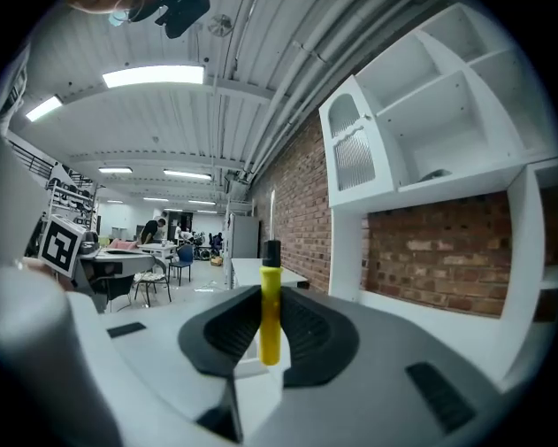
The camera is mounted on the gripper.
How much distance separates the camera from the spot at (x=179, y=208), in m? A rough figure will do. Approximately 4.3 metres.
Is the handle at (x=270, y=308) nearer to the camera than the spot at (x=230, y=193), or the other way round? The handle at (x=270, y=308) is closest.
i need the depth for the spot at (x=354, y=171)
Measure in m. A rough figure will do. 0.5 metres, roughly.
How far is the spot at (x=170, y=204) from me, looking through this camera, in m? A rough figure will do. Close to 4.3 metres.
